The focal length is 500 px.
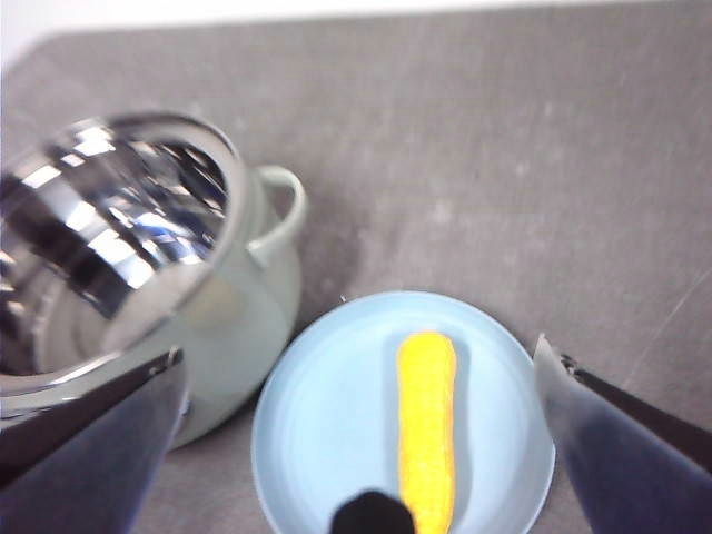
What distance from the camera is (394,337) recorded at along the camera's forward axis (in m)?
0.389

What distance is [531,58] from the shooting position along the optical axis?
0.571m

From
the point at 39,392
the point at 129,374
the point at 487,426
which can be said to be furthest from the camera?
the point at 487,426

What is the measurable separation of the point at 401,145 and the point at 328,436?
1.027ft

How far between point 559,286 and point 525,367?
8.5cm

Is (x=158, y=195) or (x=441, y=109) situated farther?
(x=441, y=109)

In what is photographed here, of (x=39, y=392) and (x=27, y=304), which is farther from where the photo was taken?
(x=27, y=304)

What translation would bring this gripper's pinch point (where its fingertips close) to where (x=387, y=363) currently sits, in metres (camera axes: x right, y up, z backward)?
(0.017, -0.048, -0.245)

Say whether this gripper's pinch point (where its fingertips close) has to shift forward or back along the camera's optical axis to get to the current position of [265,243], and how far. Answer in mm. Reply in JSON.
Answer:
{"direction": "forward", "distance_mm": 186}

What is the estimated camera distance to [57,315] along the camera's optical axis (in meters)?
0.413

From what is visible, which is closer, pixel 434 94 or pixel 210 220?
pixel 210 220

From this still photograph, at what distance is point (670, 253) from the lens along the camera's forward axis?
1.282 ft

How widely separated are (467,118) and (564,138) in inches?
4.02

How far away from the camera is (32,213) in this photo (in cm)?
39.5

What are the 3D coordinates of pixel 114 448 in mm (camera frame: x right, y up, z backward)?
(-48, -35, -95)

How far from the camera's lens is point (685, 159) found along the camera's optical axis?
441 mm

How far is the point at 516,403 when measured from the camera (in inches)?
13.44

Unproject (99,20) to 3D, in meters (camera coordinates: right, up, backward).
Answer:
(-0.441, 0.407, -0.836)

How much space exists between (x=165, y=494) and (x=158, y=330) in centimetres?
15.2

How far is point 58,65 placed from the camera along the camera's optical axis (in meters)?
0.811

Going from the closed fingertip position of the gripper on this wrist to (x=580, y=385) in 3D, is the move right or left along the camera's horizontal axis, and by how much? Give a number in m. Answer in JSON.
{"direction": "right", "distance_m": 0.047}

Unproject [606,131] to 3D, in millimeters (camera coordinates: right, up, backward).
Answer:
(230, 127, -480)

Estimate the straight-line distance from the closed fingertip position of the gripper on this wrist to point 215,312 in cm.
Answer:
19.5

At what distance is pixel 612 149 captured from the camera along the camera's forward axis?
1.527 ft

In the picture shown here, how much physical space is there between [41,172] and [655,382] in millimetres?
477

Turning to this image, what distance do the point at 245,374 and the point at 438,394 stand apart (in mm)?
133

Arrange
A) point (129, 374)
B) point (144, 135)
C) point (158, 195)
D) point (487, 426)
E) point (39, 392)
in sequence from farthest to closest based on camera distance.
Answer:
point (158, 195)
point (144, 135)
point (487, 426)
point (39, 392)
point (129, 374)
